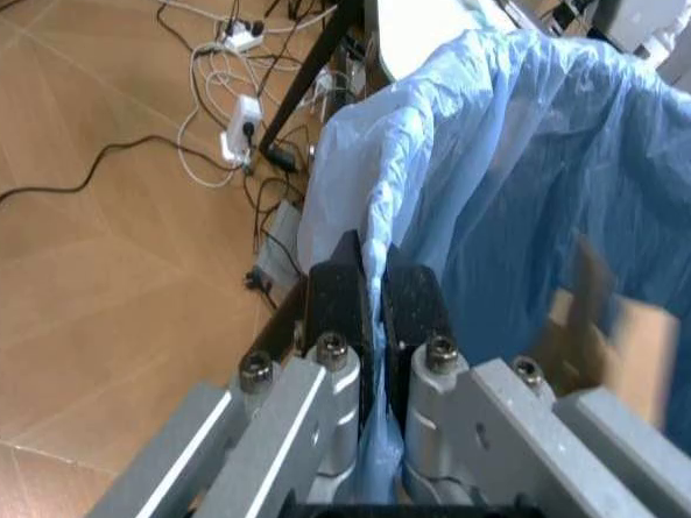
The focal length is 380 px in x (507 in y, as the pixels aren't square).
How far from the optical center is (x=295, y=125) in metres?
1.50

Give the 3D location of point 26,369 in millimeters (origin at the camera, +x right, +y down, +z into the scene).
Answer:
(-613, 159, 699)

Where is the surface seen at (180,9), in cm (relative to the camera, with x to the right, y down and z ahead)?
(-65.5, -74.1, 145.5)

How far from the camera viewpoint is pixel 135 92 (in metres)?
1.14

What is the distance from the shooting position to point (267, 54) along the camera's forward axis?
1659 millimetres

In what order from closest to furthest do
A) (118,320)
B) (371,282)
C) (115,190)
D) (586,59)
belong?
(371,282), (586,59), (118,320), (115,190)

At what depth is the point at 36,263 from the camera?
78.5 centimetres

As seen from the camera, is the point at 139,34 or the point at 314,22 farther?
the point at 314,22

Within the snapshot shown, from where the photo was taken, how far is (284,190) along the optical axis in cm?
132.7

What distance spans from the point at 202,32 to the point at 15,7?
1.920 feet

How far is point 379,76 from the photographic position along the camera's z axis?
0.937 ft

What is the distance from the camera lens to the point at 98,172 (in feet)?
3.14

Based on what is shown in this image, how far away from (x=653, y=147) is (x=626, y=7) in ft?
3.96

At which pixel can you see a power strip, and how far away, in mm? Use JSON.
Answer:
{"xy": [240, 126], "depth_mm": 1177}

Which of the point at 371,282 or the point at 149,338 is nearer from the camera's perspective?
the point at 371,282

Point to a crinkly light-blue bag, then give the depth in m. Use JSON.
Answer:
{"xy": [524, 148], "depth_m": 0.178}

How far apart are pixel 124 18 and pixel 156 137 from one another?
425 millimetres

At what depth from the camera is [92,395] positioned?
74.1 centimetres

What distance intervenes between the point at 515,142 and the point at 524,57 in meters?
0.03
